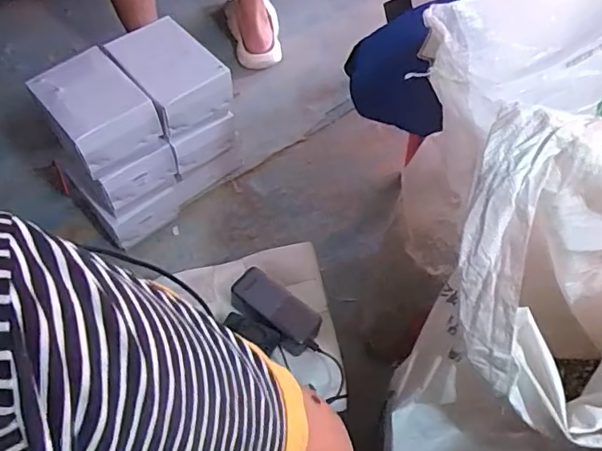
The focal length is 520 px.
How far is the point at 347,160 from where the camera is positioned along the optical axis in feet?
3.72

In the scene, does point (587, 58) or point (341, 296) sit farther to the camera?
point (341, 296)

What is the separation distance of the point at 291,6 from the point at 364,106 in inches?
25.76

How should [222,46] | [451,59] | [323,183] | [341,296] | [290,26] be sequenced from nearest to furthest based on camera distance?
[451,59], [341,296], [323,183], [222,46], [290,26]

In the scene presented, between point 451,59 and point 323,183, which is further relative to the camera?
point 323,183

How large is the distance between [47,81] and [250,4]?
0.54 meters

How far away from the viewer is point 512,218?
39.0 cm

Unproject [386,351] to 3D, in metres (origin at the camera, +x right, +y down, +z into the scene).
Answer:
(0.144, 0.212, 0.877)

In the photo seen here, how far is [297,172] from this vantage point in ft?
3.65

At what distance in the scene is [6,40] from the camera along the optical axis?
1.30 m

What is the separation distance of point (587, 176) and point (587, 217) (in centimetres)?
5.9

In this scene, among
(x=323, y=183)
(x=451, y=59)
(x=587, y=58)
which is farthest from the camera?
(x=323, y=183)

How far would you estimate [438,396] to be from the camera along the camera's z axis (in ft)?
1.97

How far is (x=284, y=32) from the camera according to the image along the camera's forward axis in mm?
1380

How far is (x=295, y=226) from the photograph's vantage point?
1.05 m

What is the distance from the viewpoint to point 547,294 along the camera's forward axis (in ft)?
2.24

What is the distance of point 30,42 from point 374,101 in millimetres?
947

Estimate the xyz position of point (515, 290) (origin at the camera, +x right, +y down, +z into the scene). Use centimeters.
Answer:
(17.2, 5.2, 41.6)

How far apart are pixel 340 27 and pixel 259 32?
0.27 meters

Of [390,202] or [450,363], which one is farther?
[390,202]

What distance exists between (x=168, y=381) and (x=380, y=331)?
0.65 metres

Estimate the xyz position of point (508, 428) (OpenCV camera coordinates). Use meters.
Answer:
(0.231, 0.227, 0.579)

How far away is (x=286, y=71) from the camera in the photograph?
1256mm
